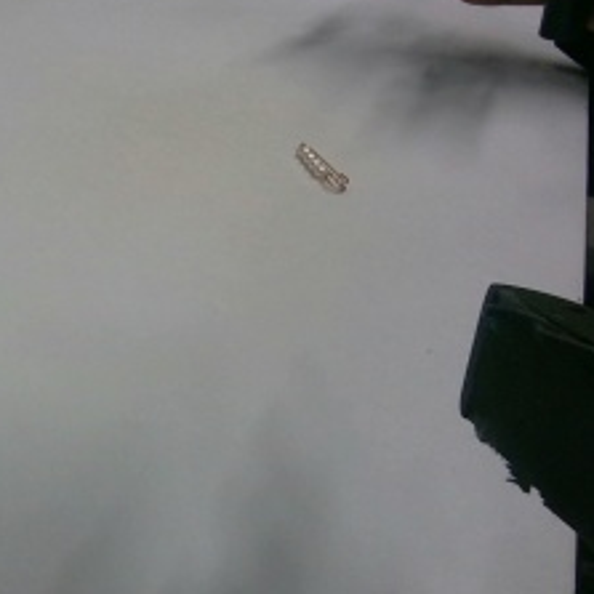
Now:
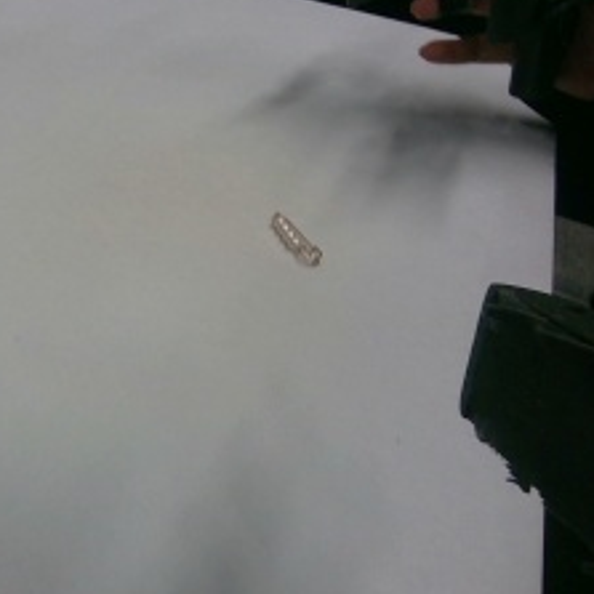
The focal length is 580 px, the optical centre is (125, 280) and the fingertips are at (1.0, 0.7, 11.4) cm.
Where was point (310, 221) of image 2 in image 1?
[336, 151]
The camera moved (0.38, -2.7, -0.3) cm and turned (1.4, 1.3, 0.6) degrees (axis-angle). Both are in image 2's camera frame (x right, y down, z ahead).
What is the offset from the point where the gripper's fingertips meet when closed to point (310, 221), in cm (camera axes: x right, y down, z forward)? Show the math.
In image 1: (336, 151)
Lens distortion: small
With the camera's turn undone = (336, 151) rotated by (-1.4, -1.3, -0.6) degrees = (319, 165)
Disparity in y = 165 - 221 = -56 px
Pixels from centre = 165 - 280 = -115 px
Depth = (focal length * move down - pixels from centre * move ahead) / disparity = (580 * (-2.7) - (-115) * (-0.3)) / (-56) = (-1566 - 34.5) / (-56) = -1600.5 / (-56) = 28.6 cm
Right of the camera = (x - centre x) * depth / focal length = (310 - 125) * 28.6 / 580 = 9.1 cm
Down from the camera = (y - centre y) * depth / focal length = (221 - 280) * 28.6 / 580 = -2.9 cm
From the fingertips = (right, down, depth) - fingertips = (9.1, -2.9, 28.6) - (1.0, 0.7, 11.4) = (8.1, -3.6, 17.2) cm
Between the fingers? no
